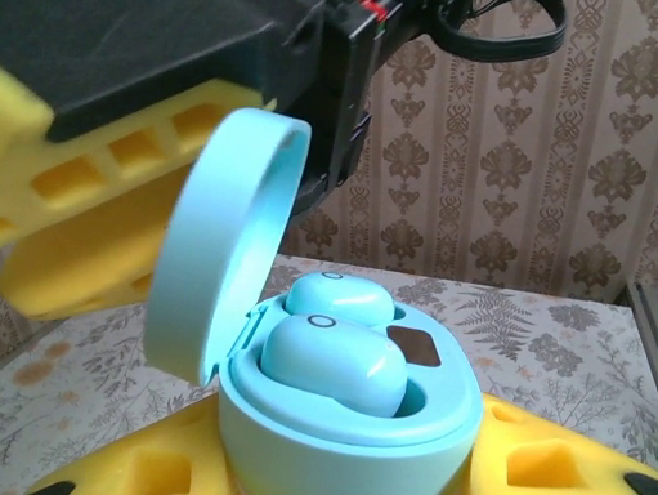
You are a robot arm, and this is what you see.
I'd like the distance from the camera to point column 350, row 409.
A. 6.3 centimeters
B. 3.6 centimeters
A. 6.3 centimeters
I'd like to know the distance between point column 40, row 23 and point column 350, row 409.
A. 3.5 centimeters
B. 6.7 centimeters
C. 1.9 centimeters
B. 6.7 centimeters
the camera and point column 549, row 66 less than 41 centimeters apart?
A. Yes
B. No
B. No
